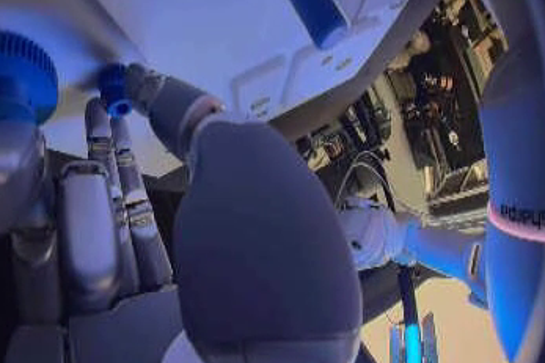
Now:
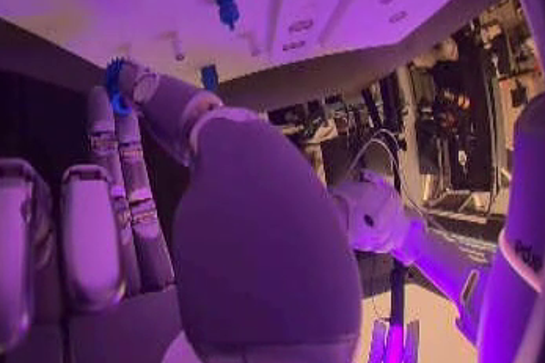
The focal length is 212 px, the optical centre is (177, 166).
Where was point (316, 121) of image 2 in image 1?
[306, 155]
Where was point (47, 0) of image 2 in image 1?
[65, 134]
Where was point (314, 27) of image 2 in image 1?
[272, 99]
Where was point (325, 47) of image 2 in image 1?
[287, 105]
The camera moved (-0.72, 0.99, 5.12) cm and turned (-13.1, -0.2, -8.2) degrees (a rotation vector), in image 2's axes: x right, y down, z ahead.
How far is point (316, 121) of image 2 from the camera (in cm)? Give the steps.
Same point in image 1: (306, 155)
Lens distortion: too large to triangulate
Estimated depth ≈ 119.1 cm
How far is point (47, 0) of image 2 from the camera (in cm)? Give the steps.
Same point in image 1: (65, 134)
Lens distortion: too large to triangulate
Estimated depth ≈ 9.7 cm
